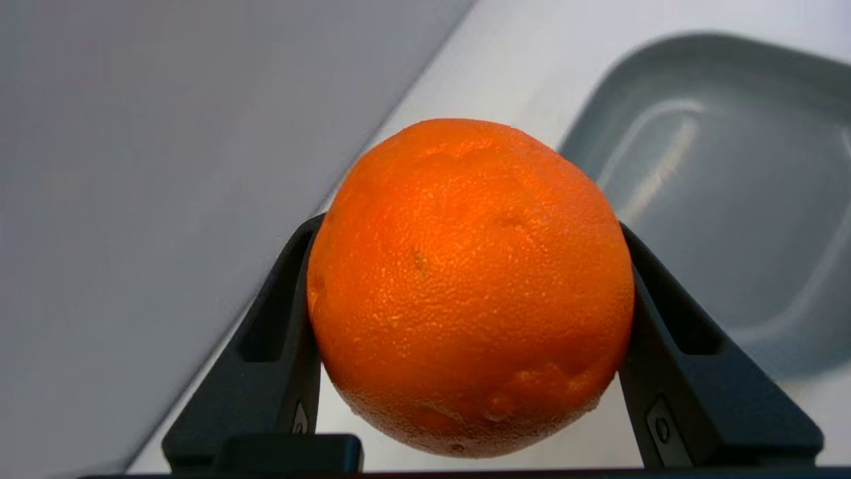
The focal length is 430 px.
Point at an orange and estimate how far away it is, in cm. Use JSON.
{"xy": [471, 270], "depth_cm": 6.9}
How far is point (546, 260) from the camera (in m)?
0.07
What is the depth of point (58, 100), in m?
0.14
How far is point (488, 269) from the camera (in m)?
0.07
